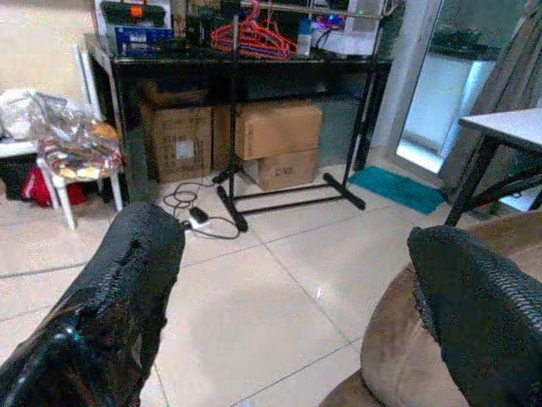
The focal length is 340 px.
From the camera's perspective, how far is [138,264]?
0.236ft

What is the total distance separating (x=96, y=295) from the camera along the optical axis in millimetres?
62

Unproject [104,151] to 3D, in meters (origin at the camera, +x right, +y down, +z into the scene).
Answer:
(-0.637, -0.188, 1.308)

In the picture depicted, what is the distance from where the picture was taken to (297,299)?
1.179 m

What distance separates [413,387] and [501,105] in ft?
4.633

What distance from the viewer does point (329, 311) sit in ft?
3.763

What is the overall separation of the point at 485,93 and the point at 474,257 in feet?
5.729

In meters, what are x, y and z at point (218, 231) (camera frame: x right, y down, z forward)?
(-0.224, 0.128, 1.455)

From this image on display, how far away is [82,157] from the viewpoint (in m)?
1.277

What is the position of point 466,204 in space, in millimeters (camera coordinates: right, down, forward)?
(504, 10, 894)

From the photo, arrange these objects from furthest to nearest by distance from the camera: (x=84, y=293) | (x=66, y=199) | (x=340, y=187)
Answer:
(x=340, y=187), (x=66, y=199), (x=84, y=293)

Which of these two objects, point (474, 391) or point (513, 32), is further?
point (513, 32)

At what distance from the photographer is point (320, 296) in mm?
1200

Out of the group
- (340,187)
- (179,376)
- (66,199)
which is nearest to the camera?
(179,376)

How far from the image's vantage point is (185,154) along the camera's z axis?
5.652ft

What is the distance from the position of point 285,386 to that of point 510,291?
3.268 feet

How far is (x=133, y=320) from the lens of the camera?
6.7 cm

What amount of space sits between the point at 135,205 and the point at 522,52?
5.691 feet

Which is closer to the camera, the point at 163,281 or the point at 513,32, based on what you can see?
the point at 163,281

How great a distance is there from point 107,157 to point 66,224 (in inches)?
14.15

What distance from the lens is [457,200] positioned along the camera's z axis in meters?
0.894

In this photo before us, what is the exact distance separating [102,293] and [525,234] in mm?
579

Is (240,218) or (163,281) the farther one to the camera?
(240,218)
